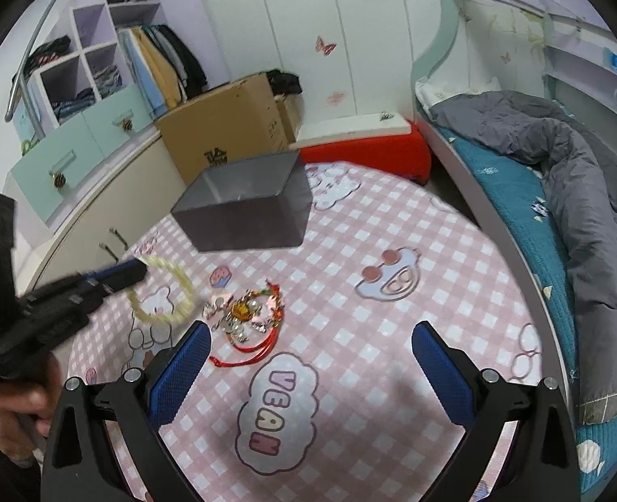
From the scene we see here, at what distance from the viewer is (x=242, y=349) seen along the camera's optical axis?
0.638 ft

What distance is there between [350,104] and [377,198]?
1.398m

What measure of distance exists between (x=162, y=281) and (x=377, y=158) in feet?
4.149

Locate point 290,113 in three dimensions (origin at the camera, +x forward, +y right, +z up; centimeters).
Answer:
(122.7, -10.2, 75.1)

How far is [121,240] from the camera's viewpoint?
2.286ft

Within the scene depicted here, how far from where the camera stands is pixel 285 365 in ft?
0.585

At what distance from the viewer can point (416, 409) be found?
0.132 metres

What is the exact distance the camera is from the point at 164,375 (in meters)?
0.067

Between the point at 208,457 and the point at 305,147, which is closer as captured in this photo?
the point at 208,457

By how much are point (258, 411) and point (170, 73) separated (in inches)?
54.80

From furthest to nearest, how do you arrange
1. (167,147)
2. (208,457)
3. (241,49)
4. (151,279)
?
(241,49), (167,147), (151,279), (208,457)

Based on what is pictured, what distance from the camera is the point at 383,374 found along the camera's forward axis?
156mm

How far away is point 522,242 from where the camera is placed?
19.80 inches

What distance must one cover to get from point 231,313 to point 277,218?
100 mm

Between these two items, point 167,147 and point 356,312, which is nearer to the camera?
point 356,312

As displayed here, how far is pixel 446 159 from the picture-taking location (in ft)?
3.285

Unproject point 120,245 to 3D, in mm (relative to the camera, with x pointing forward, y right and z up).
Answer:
(699, -661, 20)

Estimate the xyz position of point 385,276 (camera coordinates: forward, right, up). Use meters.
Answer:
(0.212, 0.068, -0.022)

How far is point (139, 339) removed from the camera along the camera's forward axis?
22.4cm

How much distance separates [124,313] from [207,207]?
190mm

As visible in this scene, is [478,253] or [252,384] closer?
[252,384]

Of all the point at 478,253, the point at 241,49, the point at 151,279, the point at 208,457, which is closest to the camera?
the point at 208,457

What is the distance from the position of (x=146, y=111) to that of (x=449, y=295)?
51.93 inches
